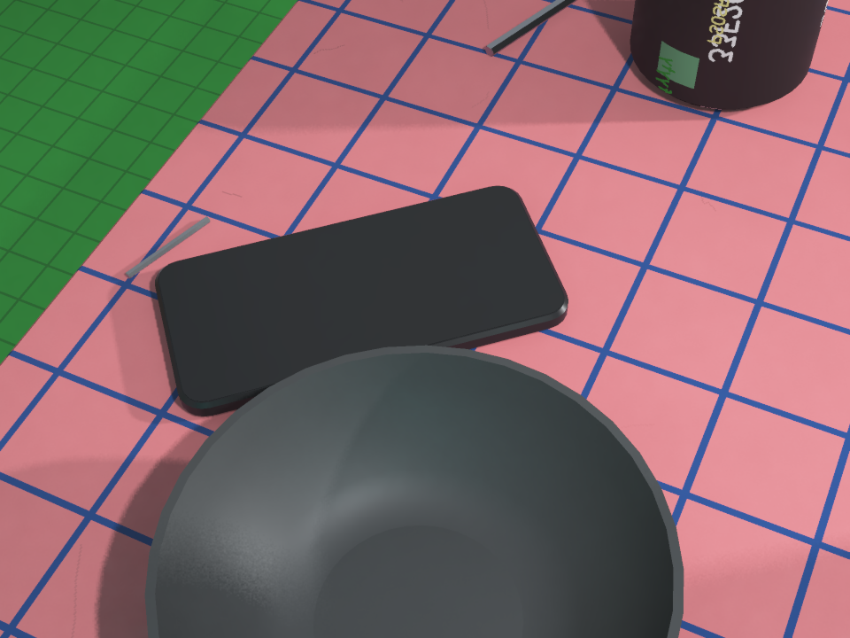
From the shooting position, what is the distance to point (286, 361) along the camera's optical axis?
18.02 inches

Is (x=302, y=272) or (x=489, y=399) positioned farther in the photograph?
(x=302, y=272)

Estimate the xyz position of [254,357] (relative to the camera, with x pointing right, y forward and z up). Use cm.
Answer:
(-6.2, 45.9, -1.4)

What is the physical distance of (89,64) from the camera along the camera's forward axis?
5.959ft

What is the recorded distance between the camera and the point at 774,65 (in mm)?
519

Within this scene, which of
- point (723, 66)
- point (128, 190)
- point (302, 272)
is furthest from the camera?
point (128, 190)

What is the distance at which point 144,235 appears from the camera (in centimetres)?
50.8

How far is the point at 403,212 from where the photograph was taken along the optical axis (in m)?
0.501

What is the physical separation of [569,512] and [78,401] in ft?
0.606

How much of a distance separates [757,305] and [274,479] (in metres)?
0.197

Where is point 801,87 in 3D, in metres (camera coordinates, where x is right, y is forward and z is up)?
(0.165, 0.550, 0.102)

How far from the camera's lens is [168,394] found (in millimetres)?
460

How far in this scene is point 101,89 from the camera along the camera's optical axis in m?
1.782

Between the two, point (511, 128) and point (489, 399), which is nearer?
point (489, 399)

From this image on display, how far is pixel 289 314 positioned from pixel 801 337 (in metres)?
0.192

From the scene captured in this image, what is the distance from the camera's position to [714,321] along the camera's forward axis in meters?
0.474

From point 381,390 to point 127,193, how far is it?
130.8 cm
